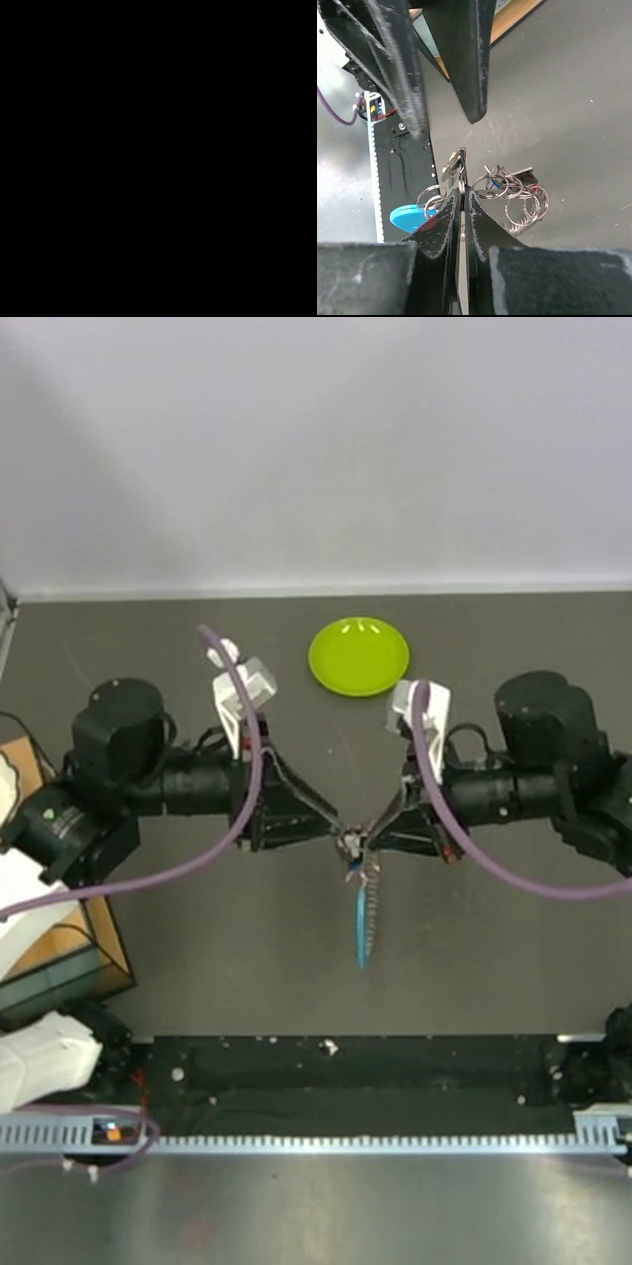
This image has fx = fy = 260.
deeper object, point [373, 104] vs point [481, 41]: point [373, 104]
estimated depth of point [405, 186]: 46.7 centimetres
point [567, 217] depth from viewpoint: 38.4 centimetres
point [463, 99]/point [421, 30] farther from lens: point [421, 30]
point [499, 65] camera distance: 49.0 centimetres
